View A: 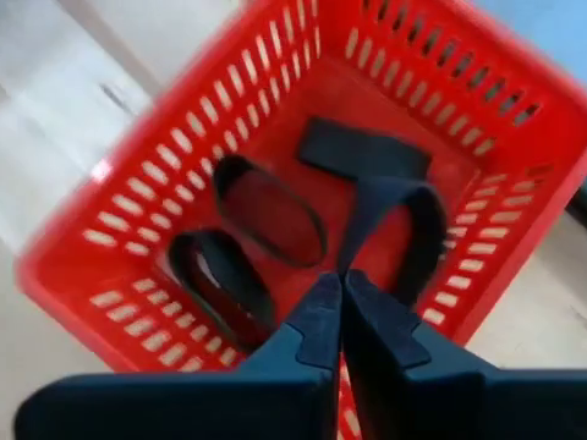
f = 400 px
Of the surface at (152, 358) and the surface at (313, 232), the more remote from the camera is the surface at (313, 232).
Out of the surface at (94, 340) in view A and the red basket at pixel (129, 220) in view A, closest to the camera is the surface at (94, 340) in view A.
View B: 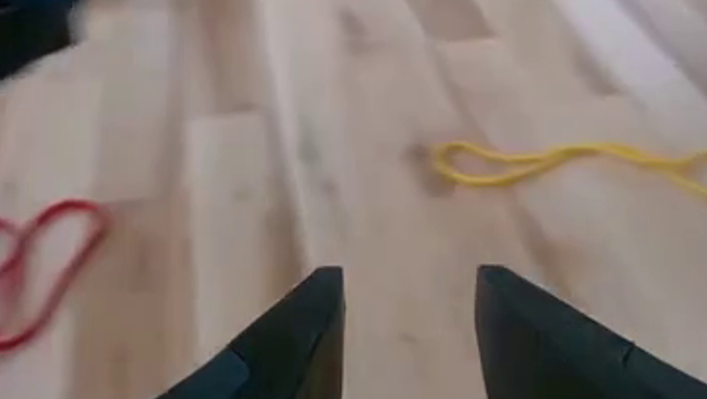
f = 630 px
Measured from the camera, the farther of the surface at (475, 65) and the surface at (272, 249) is the surface at (475, 65).
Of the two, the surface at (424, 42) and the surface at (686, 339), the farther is the surface at (424, 42).
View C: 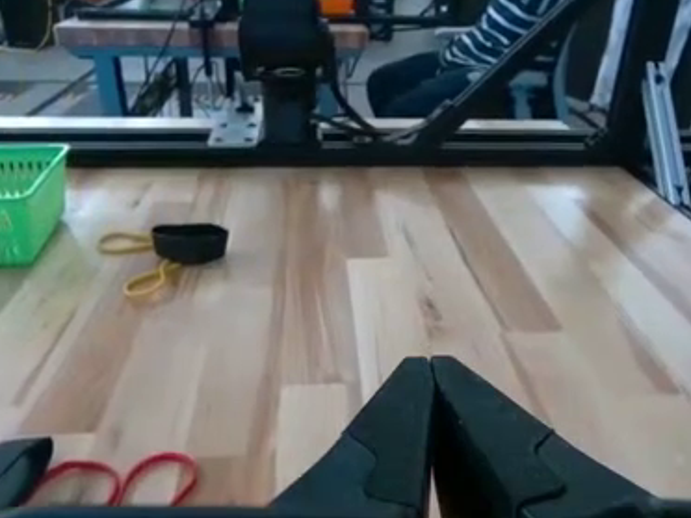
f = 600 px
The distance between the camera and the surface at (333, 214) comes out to 52.8 centimetres.
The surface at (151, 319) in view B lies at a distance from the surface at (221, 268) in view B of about 3.2 centimetres.
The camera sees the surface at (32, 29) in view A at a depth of 18.4 centimetres.
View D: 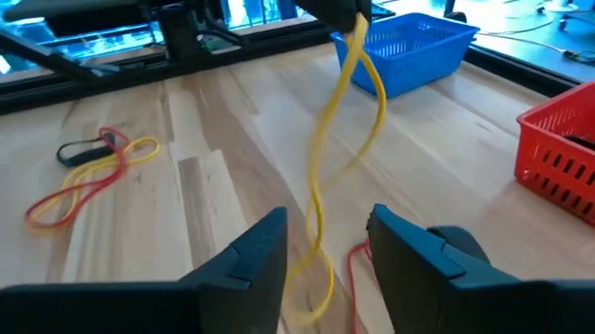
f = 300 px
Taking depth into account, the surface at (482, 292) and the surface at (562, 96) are 26.3 centimetres apart.
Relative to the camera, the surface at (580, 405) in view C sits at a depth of 31.1 centimetres.
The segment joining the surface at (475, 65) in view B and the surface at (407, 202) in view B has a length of 11.0 centimetres.
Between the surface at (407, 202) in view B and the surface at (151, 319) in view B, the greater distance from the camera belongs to the surface at (407, 202) in view B.
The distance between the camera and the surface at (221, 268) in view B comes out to 24.9 centimetres.
